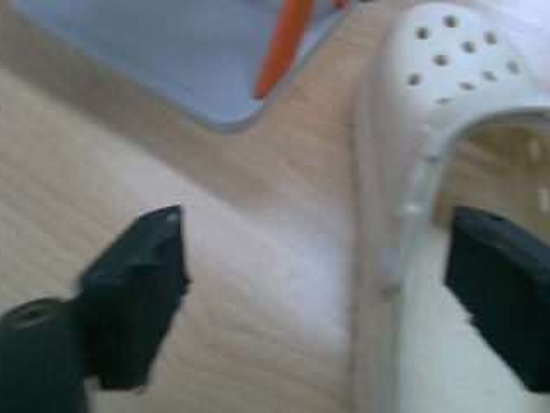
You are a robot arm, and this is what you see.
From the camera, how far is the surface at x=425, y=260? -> 21.4 centimeters
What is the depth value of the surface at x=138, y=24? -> 29.5 centimeters
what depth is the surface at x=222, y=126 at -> 25.4 centimeters
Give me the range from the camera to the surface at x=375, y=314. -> 19.1 centimeters
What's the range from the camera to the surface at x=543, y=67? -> 27.3 centimeters
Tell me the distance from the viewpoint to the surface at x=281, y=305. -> 21.1 centimeters
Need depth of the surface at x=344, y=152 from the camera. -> 24.9 centimeters
